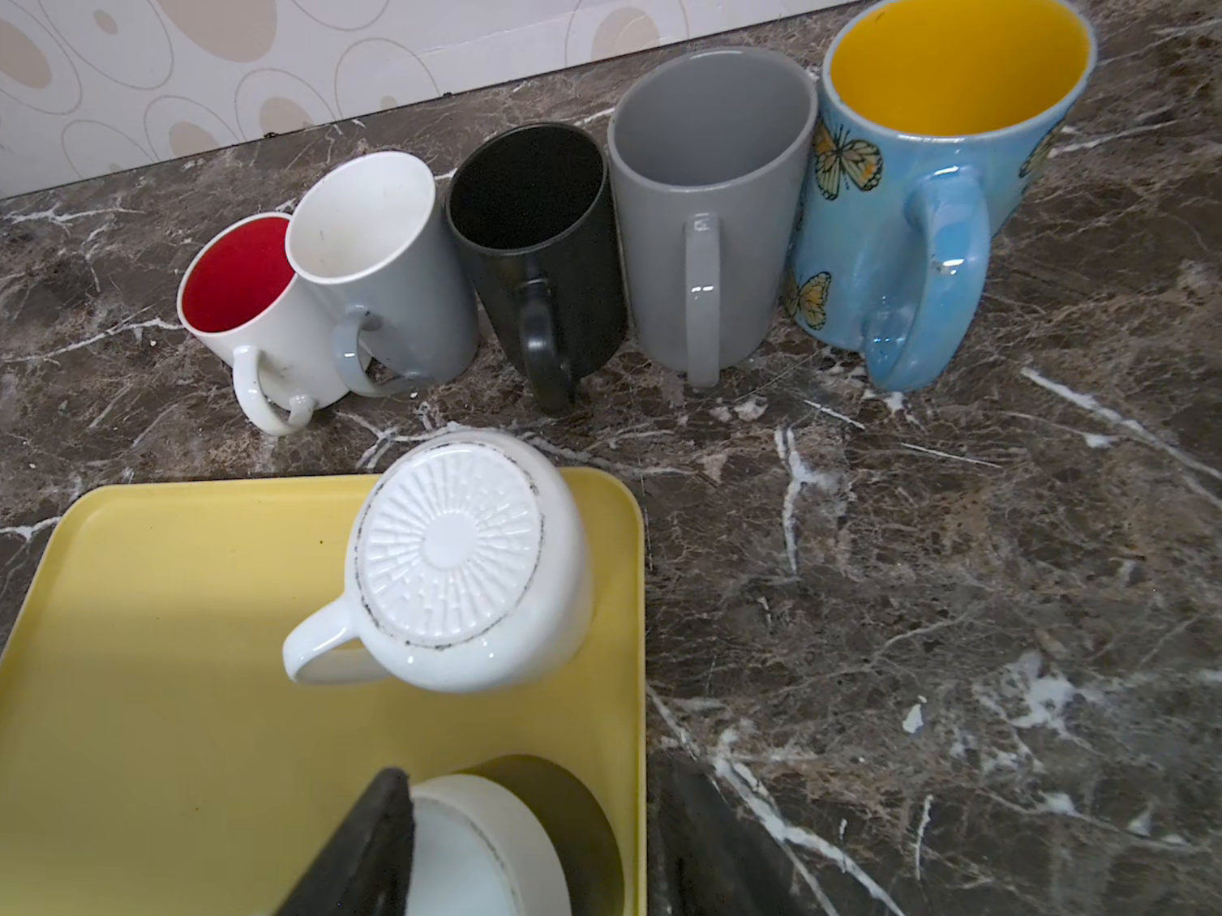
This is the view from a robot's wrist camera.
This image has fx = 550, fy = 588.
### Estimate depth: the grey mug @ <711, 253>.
20.7 cm

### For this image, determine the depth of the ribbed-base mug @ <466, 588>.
18.8 cm

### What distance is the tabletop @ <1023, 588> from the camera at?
22.5 cm

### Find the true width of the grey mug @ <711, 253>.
7.7 cm

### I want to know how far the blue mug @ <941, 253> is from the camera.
18.5 cm

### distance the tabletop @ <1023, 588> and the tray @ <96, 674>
47.2 cm

